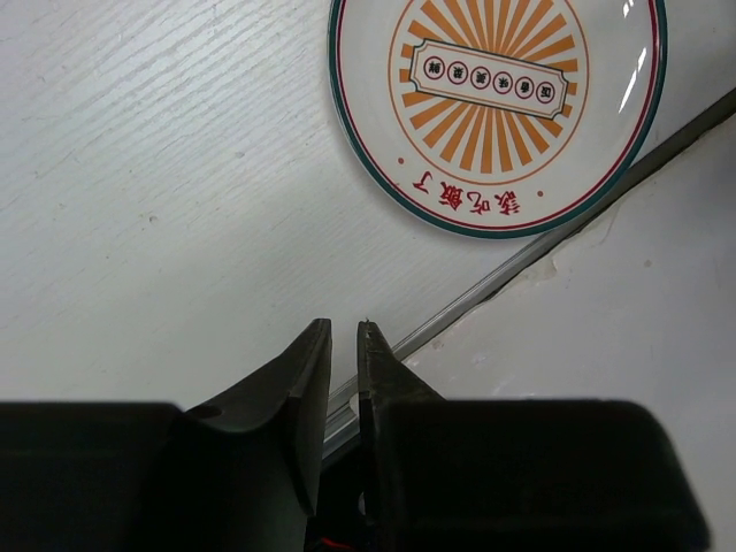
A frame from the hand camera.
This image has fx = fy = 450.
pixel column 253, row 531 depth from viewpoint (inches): 2.5
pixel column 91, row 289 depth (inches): 8.8
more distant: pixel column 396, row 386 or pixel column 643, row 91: pixel column 643, row 91
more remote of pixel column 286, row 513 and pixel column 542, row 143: pixel column 542, row 143
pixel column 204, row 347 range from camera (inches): 9.4
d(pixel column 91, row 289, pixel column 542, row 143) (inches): 9.7
